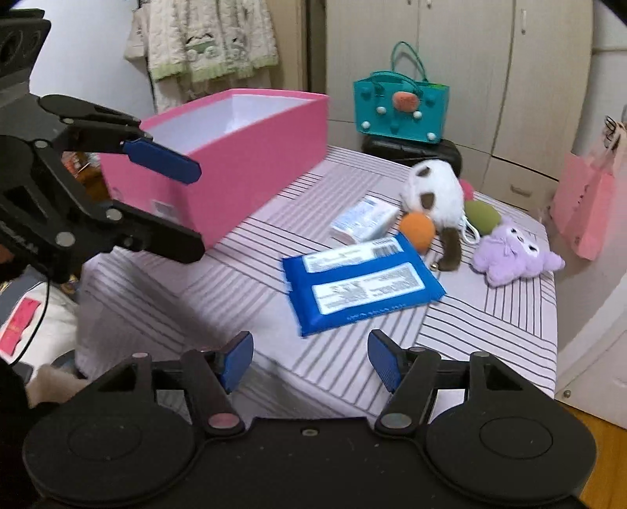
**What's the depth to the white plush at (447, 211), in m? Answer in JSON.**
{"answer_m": 0.287}

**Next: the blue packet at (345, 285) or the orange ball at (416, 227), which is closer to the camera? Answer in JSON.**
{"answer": "blue packet"}

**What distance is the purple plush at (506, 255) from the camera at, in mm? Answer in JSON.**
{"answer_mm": 246}

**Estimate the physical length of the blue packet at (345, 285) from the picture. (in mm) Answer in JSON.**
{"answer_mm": 122}

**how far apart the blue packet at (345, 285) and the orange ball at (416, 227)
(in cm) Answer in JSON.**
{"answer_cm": 10.4}

